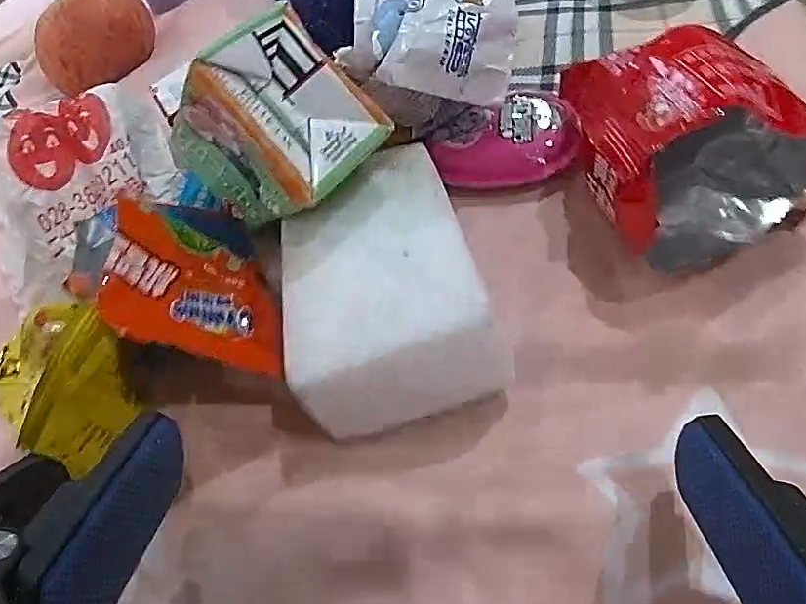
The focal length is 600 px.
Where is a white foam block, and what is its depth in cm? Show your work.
Position in the image: (386, 283)
Edges: (282, 324), (475, 261)
Span in pixels = √((475 − 282)² + (324 − 261)²) = 203 px
Actual span ≈ 4.8 cm
Depth = focal length × actual span ÷ span in pixels = 600 × 4.8 ÷ 203 = 14.2 cm
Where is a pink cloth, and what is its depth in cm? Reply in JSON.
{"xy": [416, 600], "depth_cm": 11.6}
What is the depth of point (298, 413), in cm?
15.8
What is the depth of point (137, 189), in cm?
21.3
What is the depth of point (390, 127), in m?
0.16
